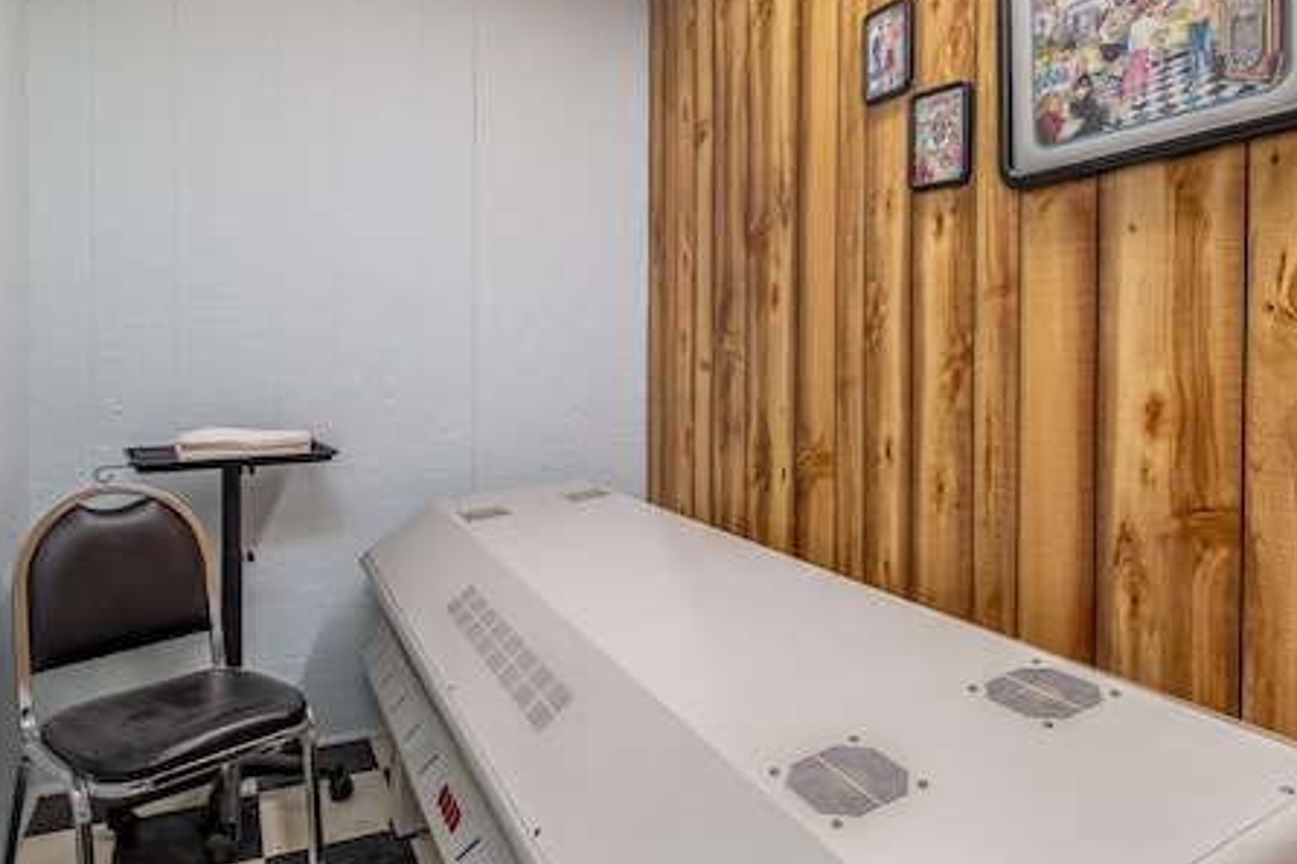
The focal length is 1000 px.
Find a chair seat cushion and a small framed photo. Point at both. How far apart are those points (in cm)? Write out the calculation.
Chair seat cushion: pixel (173, 722), depth ≈ 167.9 cm
Small framed photo: pixel (940, 135), depth ≈ 169.6 cm
Gap in the image plane ≈ 162.7 cm
Depth gap = 169.6 − 167.9 = 1.7 cm
Straight-line distance = √(gap in the image plane² + depth gap²) = √(162.7² + 1.7²) = 162.7 cm
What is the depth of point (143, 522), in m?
1.984
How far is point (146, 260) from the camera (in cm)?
220.9
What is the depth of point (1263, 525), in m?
1.280
